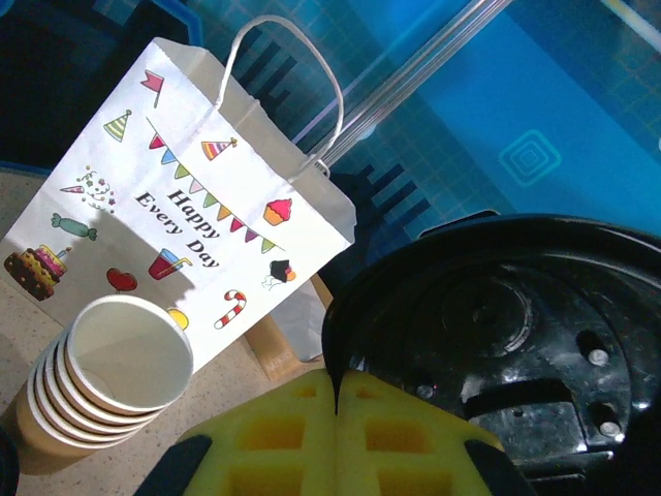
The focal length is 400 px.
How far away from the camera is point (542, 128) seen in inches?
25.77

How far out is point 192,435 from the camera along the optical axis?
0.06m

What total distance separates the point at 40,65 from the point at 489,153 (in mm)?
639

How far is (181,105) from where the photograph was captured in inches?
11.60

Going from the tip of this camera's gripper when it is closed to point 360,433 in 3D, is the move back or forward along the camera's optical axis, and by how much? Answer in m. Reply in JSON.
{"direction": "back", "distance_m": 0.028}

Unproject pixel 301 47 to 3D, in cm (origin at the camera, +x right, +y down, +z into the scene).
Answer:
(-4.3, -29.1, 58.1)

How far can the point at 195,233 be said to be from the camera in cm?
33.9

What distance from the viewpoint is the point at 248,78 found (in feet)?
1.89

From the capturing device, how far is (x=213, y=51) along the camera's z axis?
509 millimetres

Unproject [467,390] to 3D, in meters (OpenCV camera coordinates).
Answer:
(0.041, 0.043, 0.119)

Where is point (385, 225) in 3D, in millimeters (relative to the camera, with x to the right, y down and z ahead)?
(106, -41, 772)

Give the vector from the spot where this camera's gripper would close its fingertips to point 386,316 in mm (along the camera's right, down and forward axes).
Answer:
(14, -15, 16)

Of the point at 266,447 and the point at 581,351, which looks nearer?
the point at 266,447

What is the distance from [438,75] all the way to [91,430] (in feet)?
2.41

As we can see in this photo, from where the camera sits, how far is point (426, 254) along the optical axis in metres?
0.10

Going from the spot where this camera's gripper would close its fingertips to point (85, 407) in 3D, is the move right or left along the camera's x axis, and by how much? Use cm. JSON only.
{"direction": "left", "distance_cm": 14.8}

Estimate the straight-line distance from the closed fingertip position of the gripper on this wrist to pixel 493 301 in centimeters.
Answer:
4.8

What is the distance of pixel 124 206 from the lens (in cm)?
33.6

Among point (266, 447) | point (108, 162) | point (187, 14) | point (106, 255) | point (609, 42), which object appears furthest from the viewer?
point (609, 42)

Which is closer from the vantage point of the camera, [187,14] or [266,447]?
[266,447]

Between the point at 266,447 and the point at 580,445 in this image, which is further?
the point at 580,445

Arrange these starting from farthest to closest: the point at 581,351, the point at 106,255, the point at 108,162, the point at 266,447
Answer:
the point at 106,255
the point at 108,162
the point at 581,351
the point at 266,447

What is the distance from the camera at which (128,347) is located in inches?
12.50

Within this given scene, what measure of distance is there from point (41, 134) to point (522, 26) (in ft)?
2.42

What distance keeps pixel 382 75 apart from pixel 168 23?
401 mm

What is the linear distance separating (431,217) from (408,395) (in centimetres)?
68.2

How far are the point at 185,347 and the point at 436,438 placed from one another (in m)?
0.28
